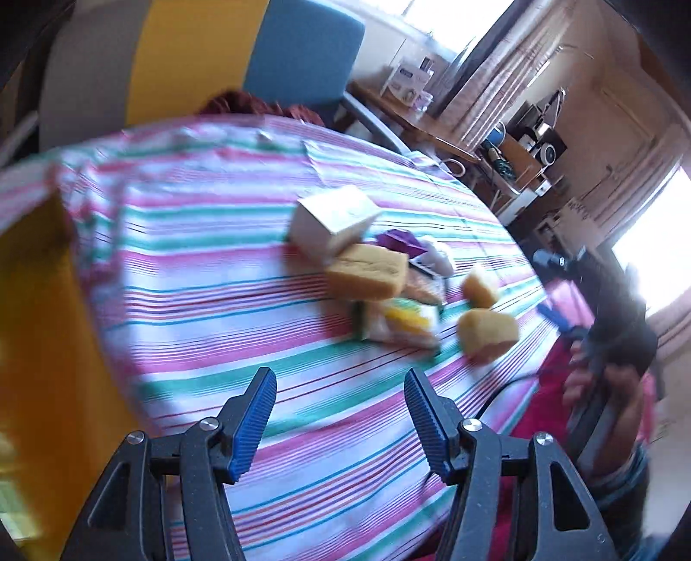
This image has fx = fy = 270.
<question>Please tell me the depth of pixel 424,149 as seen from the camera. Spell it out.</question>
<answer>Nine hundred eighty millimetres</answer>
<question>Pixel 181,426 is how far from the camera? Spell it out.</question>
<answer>One hundred forty-three millimetres</answer>
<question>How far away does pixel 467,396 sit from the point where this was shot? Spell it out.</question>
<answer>Two hundred sixty-five millimetres</answer>
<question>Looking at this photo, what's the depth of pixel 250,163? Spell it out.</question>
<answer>Three hundred nineteen millimetres</answer>
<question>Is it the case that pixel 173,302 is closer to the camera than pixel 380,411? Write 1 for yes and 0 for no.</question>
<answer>1</answer>
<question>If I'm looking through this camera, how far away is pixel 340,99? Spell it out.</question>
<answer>Seven hundred seventy-three millimetres</answer>
